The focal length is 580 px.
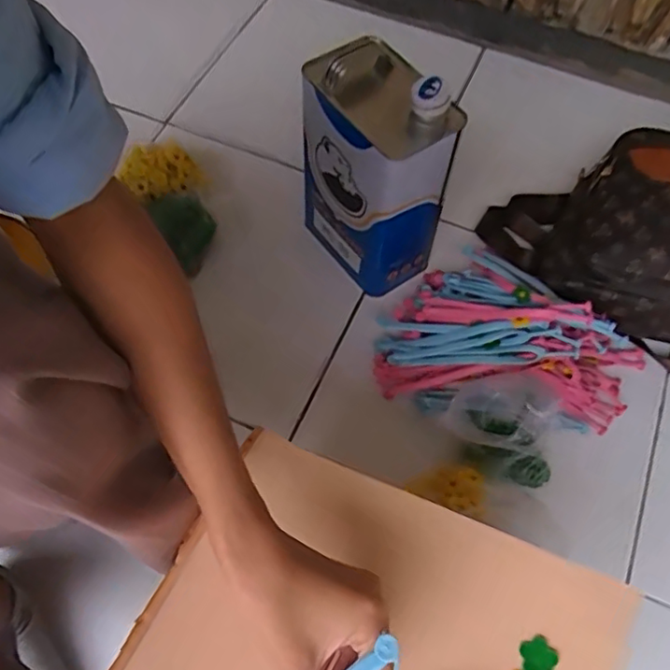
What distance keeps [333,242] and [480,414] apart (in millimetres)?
292

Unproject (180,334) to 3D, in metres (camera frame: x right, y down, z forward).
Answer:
(-0.085, 0.000, 0.322)

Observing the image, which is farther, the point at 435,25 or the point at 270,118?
the point at 270,118

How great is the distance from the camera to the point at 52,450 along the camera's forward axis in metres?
0.25

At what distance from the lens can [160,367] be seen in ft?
1.03

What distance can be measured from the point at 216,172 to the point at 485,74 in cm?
48.3

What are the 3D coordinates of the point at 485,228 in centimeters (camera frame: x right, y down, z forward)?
(21.3, -14.9, 83.3)

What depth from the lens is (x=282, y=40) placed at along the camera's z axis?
3.629 ft

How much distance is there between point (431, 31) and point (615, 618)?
0.94 meters

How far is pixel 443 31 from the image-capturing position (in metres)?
0.99

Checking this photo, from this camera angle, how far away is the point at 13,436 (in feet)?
0.78

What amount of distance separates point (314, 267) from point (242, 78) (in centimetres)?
51.7

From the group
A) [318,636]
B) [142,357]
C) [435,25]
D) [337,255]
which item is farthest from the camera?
[435,25]

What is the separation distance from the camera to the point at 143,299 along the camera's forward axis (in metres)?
0.32

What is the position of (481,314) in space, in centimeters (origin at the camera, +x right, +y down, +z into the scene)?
(17.0, -2.3, 67.7)

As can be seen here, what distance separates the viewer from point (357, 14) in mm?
1031

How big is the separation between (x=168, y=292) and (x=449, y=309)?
1.415 feet

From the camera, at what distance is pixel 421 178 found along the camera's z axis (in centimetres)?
68.2

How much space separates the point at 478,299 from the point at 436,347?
0.247 feet

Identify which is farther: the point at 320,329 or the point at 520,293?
the point at 320,329

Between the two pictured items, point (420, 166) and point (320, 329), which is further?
point (320, 329)

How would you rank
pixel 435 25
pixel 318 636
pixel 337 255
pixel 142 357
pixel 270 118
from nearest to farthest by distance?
pixel 318 636
pixel 142 357
pixel 337 255
pixel 435 25
pixel 270 118

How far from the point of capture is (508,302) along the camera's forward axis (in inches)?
26.34
